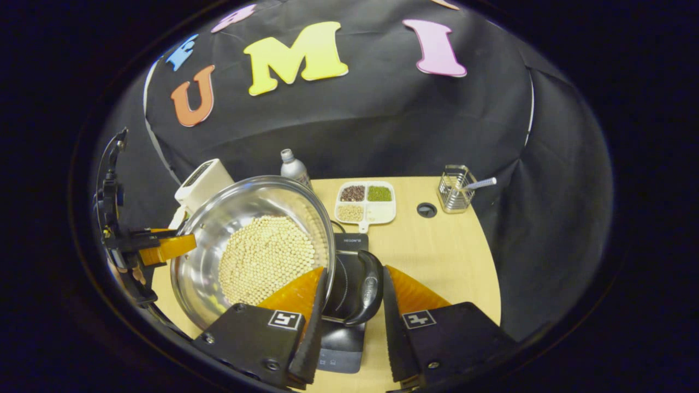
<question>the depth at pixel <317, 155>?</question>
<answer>66.4 cm</answer>
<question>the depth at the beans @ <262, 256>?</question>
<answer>19.7 cm</answer>
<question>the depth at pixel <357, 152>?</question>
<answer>64.3 cm</answer>
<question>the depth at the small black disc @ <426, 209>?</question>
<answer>43.9 cm</answer>
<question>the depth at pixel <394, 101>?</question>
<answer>48.0 cm</answer>
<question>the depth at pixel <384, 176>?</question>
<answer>71.4 cm</answer>
